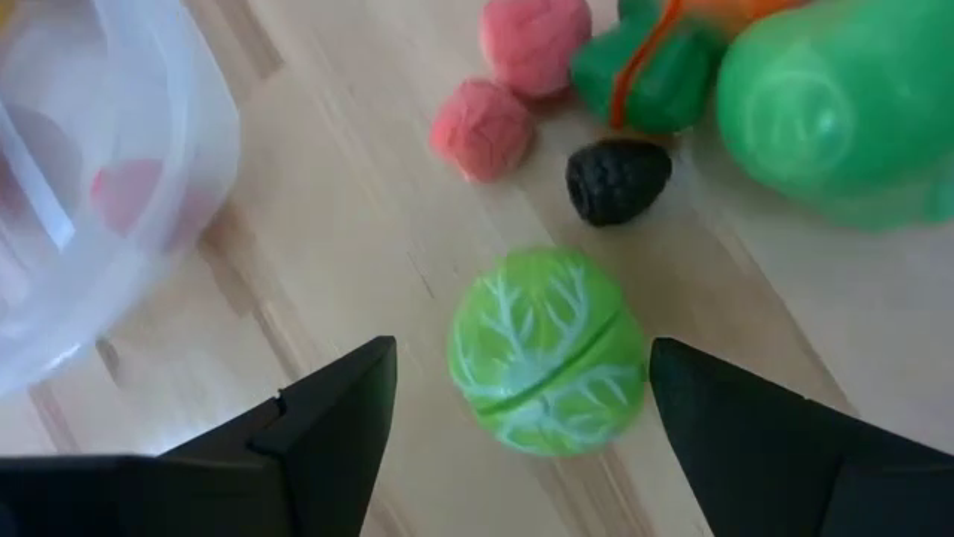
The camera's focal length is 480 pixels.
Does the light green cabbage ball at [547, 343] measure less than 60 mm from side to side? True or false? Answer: True.
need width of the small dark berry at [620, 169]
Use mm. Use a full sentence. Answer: The small dark berry at [620, 169] has a width of 26 mm.
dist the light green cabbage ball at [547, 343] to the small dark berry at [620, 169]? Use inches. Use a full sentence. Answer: The segment joining the light green cabbage ball at [547, 343] and the small dark berry at [620, 169] has a length of 1.9 in.
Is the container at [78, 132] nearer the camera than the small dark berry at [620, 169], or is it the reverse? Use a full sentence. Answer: Depth-wise, of the container at [78, 132] and the small dark berry at [620, 169], the nearer is the small dark berry.
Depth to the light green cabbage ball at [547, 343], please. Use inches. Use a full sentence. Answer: The light green cabbage ball at [547, 343] lies at roughly 4.1 in from the camera.
